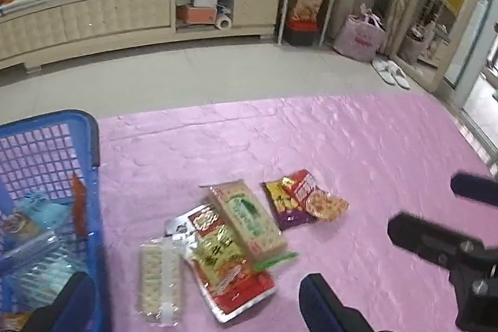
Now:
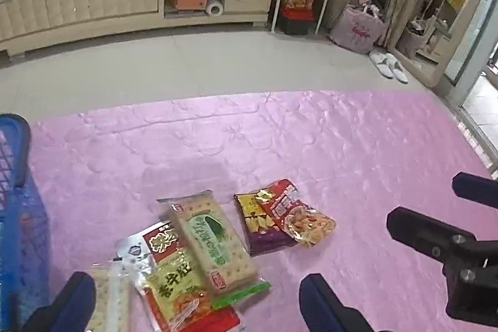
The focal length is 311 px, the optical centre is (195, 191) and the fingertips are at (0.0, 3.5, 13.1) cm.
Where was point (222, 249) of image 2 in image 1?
[257, 224]
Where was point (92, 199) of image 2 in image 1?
[139, 188]
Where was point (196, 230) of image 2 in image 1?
[234, 209]
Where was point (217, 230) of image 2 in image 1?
[251, 209]
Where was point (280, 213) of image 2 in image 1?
[302, 196]
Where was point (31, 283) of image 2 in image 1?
[90, 258]
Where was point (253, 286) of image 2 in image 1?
[284, 254]
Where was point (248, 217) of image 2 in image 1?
[276, 200]
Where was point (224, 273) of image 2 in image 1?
[260, 243]
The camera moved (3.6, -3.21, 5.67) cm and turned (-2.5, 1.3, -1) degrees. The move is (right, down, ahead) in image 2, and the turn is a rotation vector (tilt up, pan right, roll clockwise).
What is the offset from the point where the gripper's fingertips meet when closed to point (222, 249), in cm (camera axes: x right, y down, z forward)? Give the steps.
Match in image 1: (257, 224)
Lens distortion: small
Corrected for the turn = (257, 224) rotated by (2.5, -1.3, 1) degrees = (249, 211)
Shift in y = 211 − 249 = -38 px
Pixels from centre = 211 − 191 = 20 px
Depth = (focal length × move down − pixels from centre × move ahead) / shift = (311 × (-3.21) − 20 × 5.67) / (-38) = (-998.31 − 113.4) / (-38) = -1111.71 / (-38) = 29.3 cm
Right of the camera = (x − centre x) × depth / focal length = (222 − 195) × 29.3 / 311 = 2.5 cm
Down from the camera = (y − centre y) × depth / focal length = (249 − 191) × 29.3 / 311 = 5.5 cm
From the fingertips = (right, down, depth) − fingertips = (2.5, 5.5, 29.3) − (0.0, 3.5, 13.1) = (2.5, 2.0, 16.2) cm
Between the fingers? no
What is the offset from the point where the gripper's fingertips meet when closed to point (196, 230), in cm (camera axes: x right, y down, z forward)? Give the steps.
Match in image 1: (234, 209)
Lens distortion: small
Corrected for the turn = (234, 209) rotated by (2.5, -1.3, 1) degrees = (227, 196)
Shift in y = 196 − 230 = -34 px
Pixels from centre = 196 − 191 = 5 px
Depth = (focal length × move down − pixels from centre × move ahead) / shift = (311 × (-3.21) − 5 × 5.67) / (-34) = (-998.31 − 28.35) / (-34) = -1026.66 / (-34) = 30.2 cm
Right of the camera = (x − centre x) × depth / focal length = (196 − 195) × 30.2 / 311 = 0.1 cm
Down from the camera = (y − centre y) × depth / focal length = (230 − 191) × 30.2 / 311 = 3.8 cm
From the fingertips = (right, down, depth) − fingertips = (0.1, 3.8, 30.2) − (0.0, 3.5, 13.1) = (0.1, 0.3, 17.1) cm
Between the fingers? no
